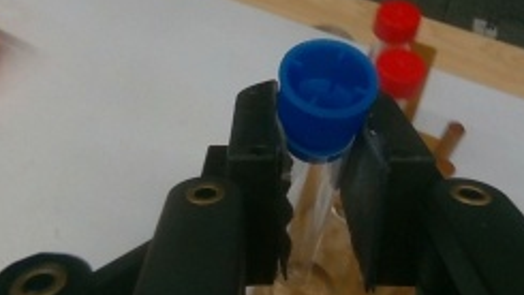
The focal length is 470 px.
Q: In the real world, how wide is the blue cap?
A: About 0.7 inches, judging by the image.
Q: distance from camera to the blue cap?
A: Estimated at 3.5 inches.
